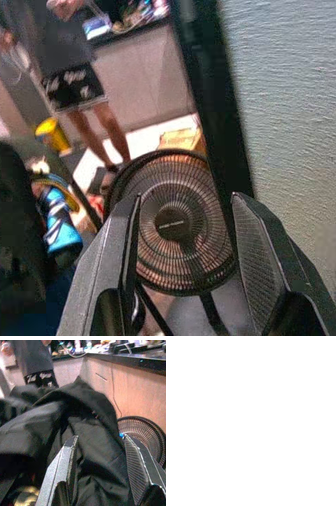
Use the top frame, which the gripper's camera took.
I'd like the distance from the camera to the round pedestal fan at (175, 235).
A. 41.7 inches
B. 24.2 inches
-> B
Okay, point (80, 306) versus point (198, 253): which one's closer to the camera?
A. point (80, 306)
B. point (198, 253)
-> A
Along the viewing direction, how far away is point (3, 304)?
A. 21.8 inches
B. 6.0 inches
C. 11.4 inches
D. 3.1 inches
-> C
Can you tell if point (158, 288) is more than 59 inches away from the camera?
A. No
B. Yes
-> A
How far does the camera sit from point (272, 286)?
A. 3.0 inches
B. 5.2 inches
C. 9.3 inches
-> A
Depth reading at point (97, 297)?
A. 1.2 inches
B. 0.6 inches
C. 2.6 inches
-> C
